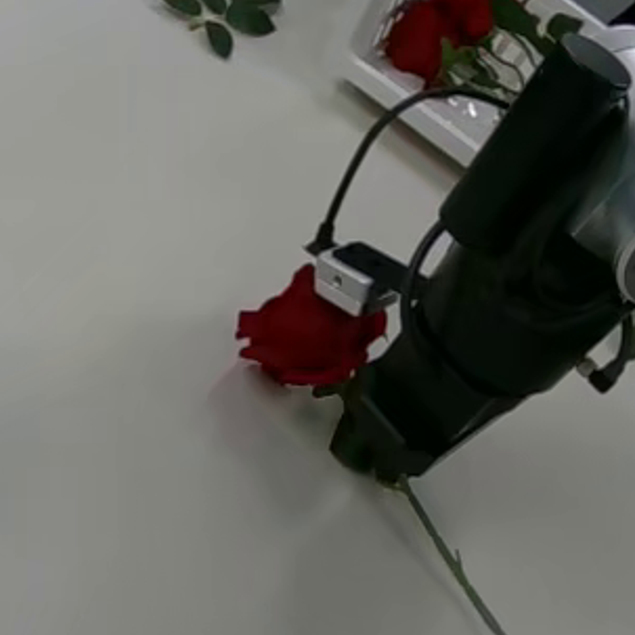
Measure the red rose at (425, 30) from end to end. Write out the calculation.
True span ~ 7.0 cm
Edges: (404, 69), (439, 7)
Apparent span = sqrt((439 - 404)**2 + (69 - 7)**2) = 71 px
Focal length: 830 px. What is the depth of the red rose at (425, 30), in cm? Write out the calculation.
Distance from the camera = focal length * true span / apparent span = 830 * 7.0 / 71 = 81.8 cm
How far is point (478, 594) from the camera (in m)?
0.511
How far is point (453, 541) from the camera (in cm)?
52.7
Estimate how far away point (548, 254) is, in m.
0.352
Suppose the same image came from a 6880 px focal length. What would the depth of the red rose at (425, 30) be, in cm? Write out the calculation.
Distance from the camera = focal length * true span / apparent span = 6880 * 7.0 / 71 = 678.3 cm
